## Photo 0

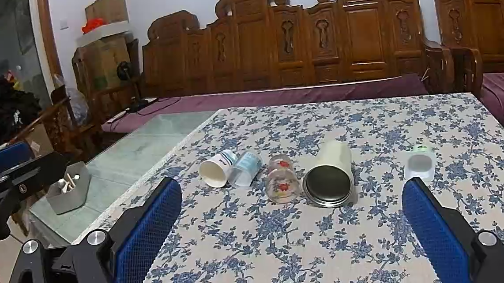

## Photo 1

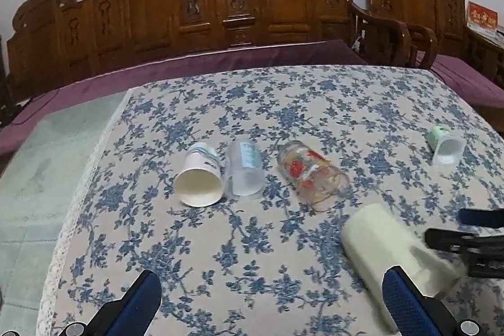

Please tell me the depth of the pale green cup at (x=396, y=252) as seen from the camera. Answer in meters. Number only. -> 0.26
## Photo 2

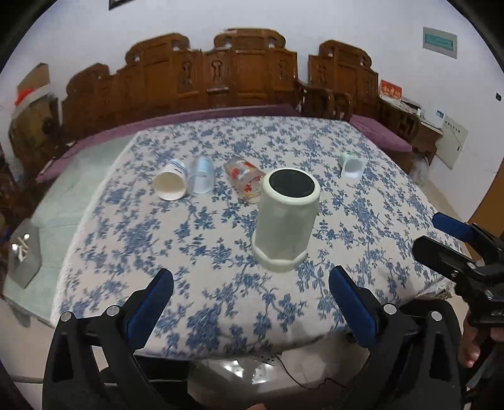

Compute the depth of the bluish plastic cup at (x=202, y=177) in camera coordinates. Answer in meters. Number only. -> 0.38
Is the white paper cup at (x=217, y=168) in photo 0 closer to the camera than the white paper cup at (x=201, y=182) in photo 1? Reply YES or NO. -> NO.
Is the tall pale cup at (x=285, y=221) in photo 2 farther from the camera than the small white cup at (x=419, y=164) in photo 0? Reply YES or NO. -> NO.
